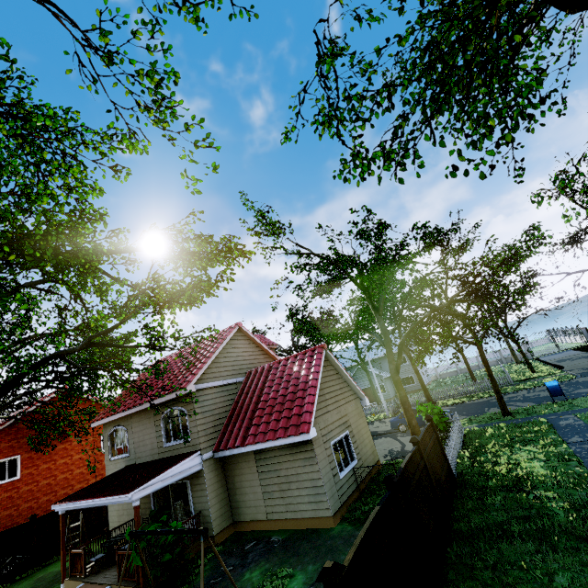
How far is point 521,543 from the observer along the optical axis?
710cm

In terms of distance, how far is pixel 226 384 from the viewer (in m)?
15.6

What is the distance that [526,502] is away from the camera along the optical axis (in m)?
8.67

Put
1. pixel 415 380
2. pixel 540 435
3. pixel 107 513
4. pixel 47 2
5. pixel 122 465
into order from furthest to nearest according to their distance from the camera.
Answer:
1. pixel 415 380
2. pixel 107 513
3. pixel 122 465
4. pixel 540 435
5. pixel 47 2

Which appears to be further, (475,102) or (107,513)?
(107,513)

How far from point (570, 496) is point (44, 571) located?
22.7m

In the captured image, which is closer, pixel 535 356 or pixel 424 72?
pixel 424 72

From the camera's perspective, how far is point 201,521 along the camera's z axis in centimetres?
1237

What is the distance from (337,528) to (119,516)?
12.2 m

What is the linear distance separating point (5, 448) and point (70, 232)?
20.1 m

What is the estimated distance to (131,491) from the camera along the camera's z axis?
10.2 m

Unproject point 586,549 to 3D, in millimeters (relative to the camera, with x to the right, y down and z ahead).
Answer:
(6407, 5603, 6438)

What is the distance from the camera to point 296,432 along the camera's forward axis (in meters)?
11.3

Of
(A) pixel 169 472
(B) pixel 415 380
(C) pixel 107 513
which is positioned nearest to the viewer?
(A) pixel 169 472

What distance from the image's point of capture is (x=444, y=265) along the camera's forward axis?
774 inches

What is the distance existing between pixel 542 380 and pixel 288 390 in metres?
26.1

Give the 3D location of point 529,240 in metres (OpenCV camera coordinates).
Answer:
(9.29, -2.12, 11.59)

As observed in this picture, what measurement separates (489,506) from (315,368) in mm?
7428

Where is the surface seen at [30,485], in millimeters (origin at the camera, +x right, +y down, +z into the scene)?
(-17529, 12756, 19578)

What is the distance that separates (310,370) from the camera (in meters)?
13.9

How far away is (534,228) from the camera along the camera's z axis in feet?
42.4

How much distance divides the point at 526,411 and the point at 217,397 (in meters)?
18.6

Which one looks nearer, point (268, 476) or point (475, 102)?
point (475, 102)
